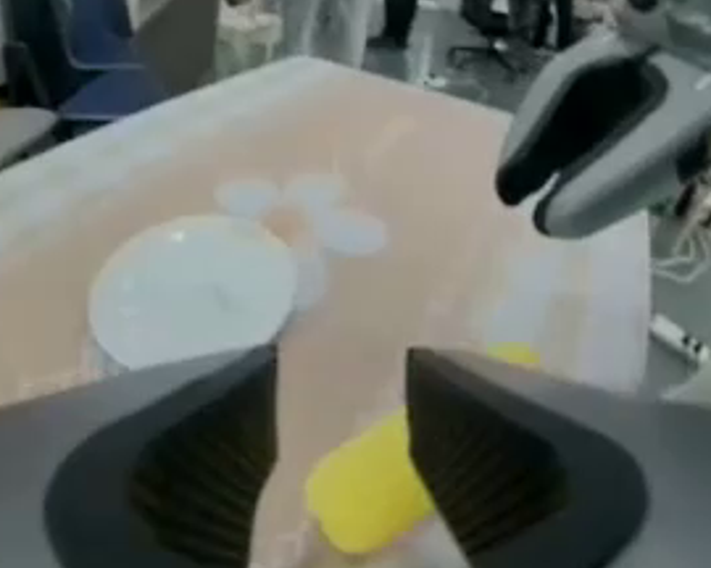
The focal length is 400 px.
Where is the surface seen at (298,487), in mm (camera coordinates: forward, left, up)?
(220, 30, -114)

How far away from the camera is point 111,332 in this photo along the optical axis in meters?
0.254

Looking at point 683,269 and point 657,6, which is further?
point 683,269

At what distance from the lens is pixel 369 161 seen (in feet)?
1.425

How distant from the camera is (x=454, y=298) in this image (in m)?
0.315

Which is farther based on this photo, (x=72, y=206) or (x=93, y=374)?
(x=72, y=206)

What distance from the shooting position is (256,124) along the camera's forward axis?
0.473 m

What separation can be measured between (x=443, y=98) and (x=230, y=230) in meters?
0.424

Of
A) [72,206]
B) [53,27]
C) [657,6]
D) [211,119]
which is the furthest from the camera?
[53,27]

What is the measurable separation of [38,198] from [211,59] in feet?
3.252

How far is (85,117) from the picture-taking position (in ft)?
2.979

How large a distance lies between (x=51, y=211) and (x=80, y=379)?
0.203 m

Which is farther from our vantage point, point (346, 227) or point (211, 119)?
point (211, 119)

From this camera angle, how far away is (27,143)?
77.0cm

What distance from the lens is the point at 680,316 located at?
1.353 meters

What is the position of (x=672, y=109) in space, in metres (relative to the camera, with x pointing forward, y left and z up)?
(0.126, -0.132, 0.062)

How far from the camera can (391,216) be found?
0.373m

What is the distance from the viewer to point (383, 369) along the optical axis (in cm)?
27.2

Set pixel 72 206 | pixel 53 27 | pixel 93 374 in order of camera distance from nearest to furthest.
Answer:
1. pixel 93 374
2. pixel 72 206
3. pixel 53 27

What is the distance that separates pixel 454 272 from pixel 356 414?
14.5 cm

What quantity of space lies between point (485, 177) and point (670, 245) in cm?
171.7

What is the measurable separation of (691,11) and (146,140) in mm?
527

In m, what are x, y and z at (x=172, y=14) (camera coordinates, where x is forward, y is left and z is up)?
(0.737, 0.450, 0.624)
